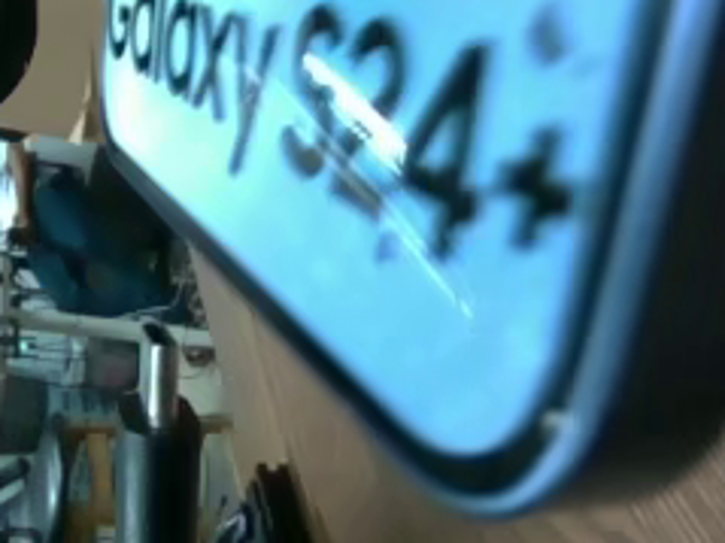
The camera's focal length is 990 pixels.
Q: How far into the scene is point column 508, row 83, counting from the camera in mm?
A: The camera is separated from point column 508, row 83 by 38 mm.
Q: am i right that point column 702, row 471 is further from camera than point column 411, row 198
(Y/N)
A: Y
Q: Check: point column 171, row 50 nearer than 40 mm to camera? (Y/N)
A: N
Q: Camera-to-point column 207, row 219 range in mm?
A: Point column 207, row 219 sits 67 mm from the camera.
